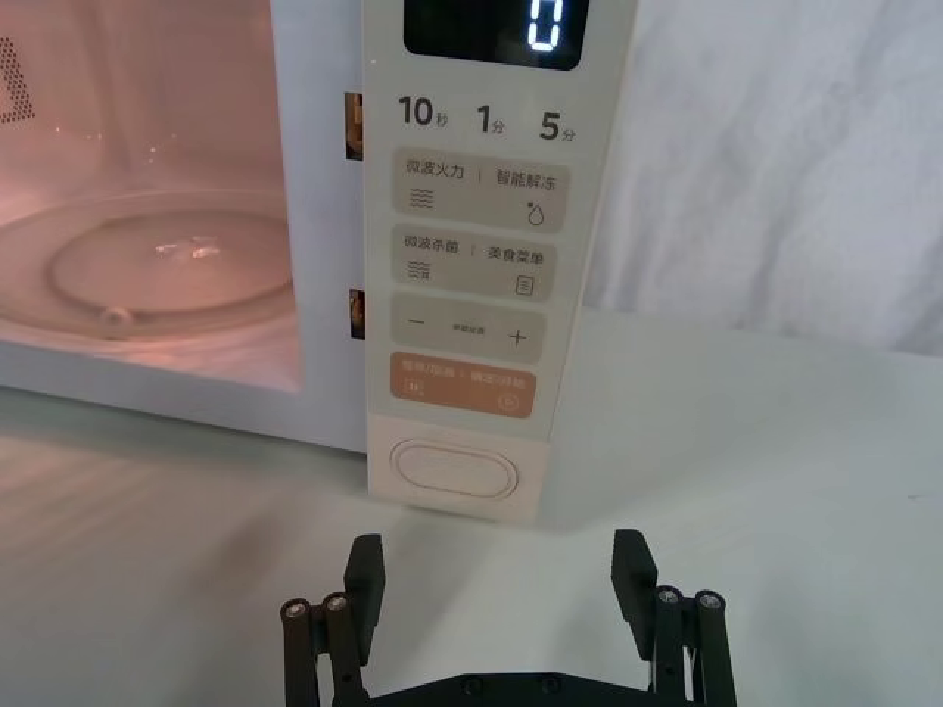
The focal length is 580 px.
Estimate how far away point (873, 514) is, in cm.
32.1
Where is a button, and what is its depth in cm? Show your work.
Position in the image: (453, 473)
Opposite edges: (391, 459), (517, 481)
Apparent size = sqrt((517 - 391)**2 + (481 - 459)**2) = 128 px
True size ~ 5.8 cm
Distance from the camera = focal length * true size / apparent size = 580 * 5.8 / 128 = 26.3 cm
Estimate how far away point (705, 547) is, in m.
0.291
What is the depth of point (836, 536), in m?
0.305
